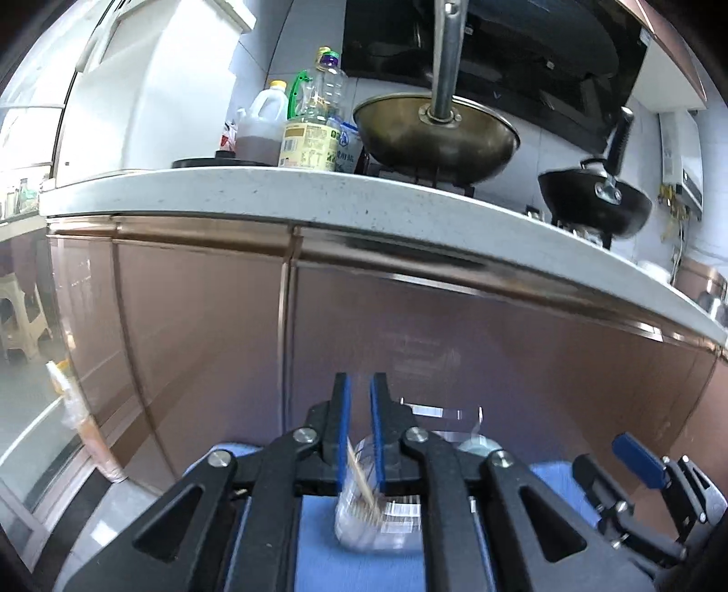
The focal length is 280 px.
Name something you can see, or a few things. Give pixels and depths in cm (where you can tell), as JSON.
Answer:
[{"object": "black wok", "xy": [596, 201]}, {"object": "clear glass", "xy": [364, 510]}, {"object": "counter stand oil bottles", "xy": [314, 132], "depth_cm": 39.3}, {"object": "blue cloth", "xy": [319, 556]}, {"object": "wooden chopstick", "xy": [362, 478], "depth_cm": 20.0}, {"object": "brass wok", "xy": [437, 137], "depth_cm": 36.3}]

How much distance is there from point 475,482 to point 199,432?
0.419 metres

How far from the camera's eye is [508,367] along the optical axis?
27.3cm

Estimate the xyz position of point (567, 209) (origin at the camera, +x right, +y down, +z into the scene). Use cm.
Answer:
(45.4, -21.3, 46.4)

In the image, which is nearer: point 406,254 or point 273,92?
point 406,254

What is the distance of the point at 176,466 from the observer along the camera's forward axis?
39.4 centimetres

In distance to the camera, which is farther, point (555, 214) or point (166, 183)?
point (555, 214)

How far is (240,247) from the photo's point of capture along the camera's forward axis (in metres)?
0.243

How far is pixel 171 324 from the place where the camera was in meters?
0.279

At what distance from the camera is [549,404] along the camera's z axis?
29.0cm

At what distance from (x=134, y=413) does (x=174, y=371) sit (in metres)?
0.199

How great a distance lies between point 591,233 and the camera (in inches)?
18.22

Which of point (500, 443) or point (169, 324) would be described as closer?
point (169, 324)

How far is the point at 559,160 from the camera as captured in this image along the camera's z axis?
650 mm

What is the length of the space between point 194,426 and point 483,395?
0.402 m

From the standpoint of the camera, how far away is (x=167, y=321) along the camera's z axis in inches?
10.94

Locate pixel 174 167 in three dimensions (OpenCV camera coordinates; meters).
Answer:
(-0.226, -0.169, 0.253)

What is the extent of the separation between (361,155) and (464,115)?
0.296 meters
